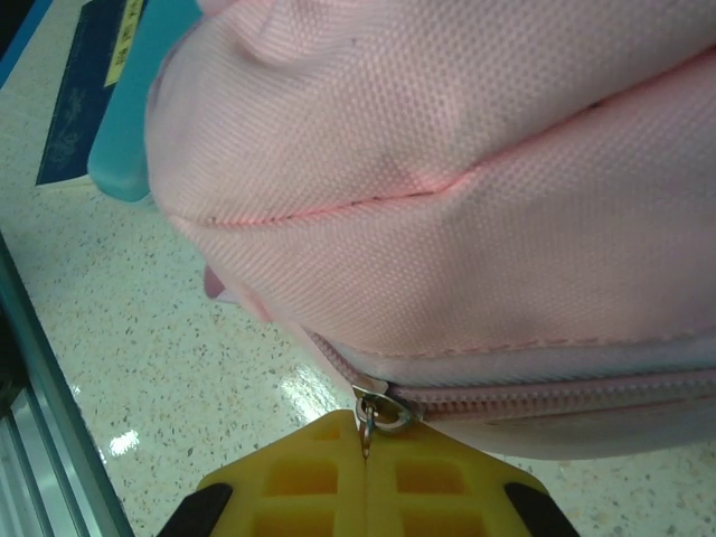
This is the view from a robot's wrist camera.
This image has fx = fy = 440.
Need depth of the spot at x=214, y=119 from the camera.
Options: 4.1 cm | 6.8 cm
6.8 cm
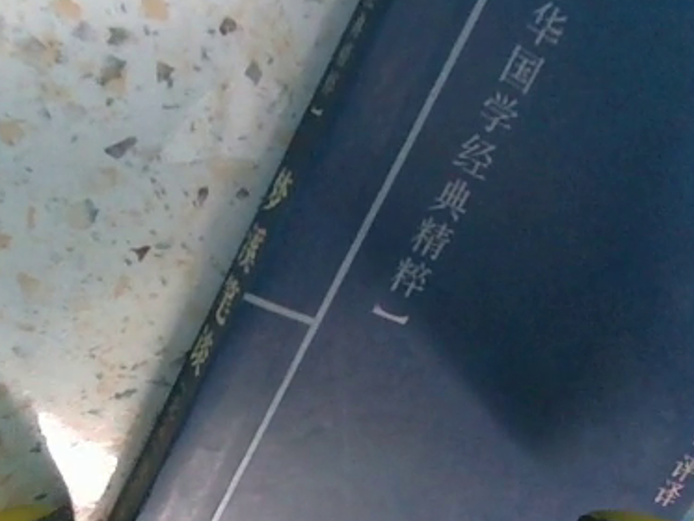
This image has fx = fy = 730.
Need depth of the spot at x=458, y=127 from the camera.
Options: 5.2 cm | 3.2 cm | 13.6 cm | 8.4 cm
8.4 cm
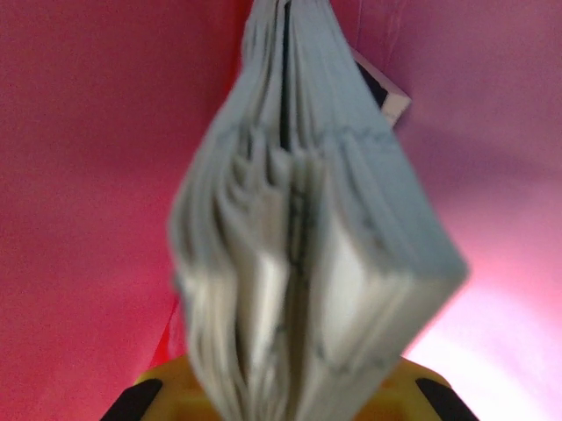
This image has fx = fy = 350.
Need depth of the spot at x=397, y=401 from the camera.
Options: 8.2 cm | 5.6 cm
5.6 cm
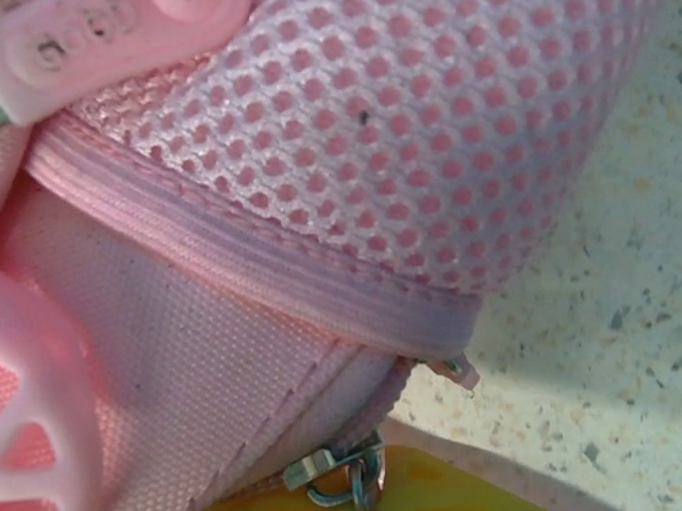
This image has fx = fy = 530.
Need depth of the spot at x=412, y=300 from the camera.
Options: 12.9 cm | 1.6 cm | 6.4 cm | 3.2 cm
6.4 cm
